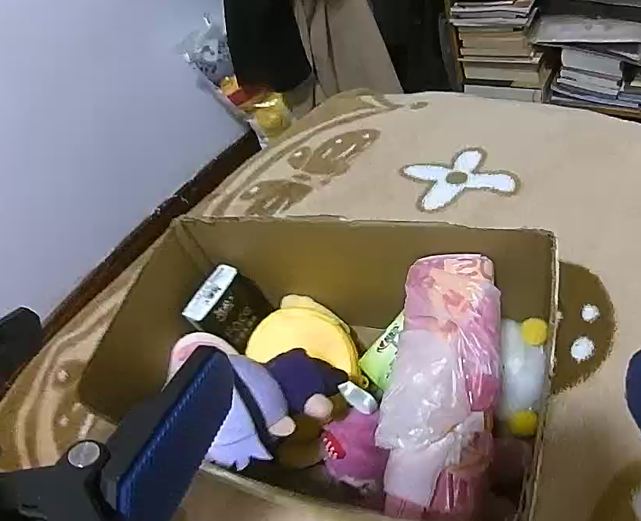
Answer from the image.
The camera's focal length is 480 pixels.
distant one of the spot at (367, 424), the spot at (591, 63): the spot at (591, 63)
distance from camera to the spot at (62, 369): 0.431 metres
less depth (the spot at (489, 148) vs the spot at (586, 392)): the spot at (586, 392)
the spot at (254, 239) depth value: 0.303 metres
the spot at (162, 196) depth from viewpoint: 1.301 metres
